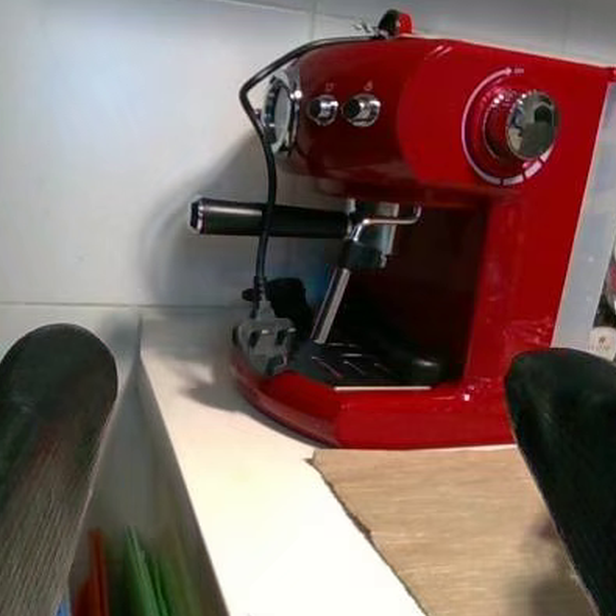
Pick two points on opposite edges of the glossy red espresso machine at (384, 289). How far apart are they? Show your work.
Physical size ≈ 26.5 cm
Opposite edges: (341, 447), (453, 41)
Size in pixels = √((453 − 341)² + (447 − 41)²) = 421 px
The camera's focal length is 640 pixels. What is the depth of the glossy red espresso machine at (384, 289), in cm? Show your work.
Depth = focal length × physical size / size in pixels = 640 × 26.5 / 421 = 40.3 cm
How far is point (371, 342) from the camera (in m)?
0.522
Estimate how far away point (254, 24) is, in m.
0.567
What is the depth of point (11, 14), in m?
0.508
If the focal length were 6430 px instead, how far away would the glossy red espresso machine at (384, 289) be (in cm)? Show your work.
Depth = focal length × physical size / size in pixels = 6430 × 26.5 / 421 = 404.7 cm
